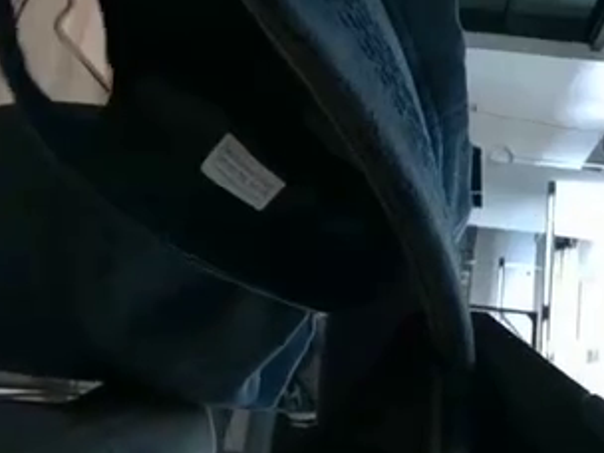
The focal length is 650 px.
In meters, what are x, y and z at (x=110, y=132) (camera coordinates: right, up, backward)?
(-0.040, 0.020, -0.142)

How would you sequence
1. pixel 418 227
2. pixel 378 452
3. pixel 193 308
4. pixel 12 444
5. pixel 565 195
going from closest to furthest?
pixel 378 452 → pixel 418 227 → pixel 12 444 → pixel 193 308 → pixel 565 195

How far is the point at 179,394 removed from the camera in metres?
0.337

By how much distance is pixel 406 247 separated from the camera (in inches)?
3.30

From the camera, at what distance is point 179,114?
13.8 centimetres

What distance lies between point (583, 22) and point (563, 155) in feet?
3.052

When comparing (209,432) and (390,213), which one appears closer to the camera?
(390,213)

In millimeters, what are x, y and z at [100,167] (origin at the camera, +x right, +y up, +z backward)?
(-42, 12, -143)

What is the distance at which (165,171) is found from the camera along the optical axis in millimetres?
140

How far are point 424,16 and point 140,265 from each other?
0.258 metres

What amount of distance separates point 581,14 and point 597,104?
64.2 centimetres

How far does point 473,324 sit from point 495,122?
4.641m

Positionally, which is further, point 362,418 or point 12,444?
point 12,444

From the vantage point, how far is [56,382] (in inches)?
13.43

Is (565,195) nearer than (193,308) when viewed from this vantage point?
No

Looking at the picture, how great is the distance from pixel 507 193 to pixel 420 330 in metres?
4.585

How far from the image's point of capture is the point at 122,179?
142 millimetres

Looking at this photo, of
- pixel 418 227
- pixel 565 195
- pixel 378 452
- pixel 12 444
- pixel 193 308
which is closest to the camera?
pixel 378 452

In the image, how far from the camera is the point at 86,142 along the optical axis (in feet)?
0.469

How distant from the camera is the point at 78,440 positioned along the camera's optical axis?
11.79 inches

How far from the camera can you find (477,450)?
82 mm

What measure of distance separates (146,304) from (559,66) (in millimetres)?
4507

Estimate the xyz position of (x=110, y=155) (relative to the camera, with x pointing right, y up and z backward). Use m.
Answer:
(-0.040, 0.015, -0.142)
